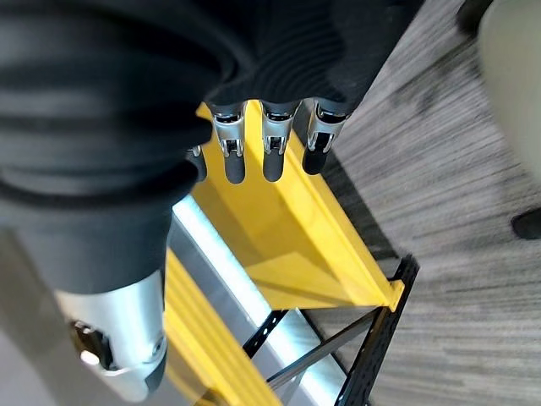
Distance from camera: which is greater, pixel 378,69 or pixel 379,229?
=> pixel 379,229
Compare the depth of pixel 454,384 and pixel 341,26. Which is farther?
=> pixel 454,384
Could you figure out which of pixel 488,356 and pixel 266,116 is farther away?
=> pixel 488,356
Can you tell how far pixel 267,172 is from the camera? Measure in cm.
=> 19.8
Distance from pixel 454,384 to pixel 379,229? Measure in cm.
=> 56.3
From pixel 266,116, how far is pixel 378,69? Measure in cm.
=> 7.1
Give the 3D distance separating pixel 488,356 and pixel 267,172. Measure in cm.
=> 87.2
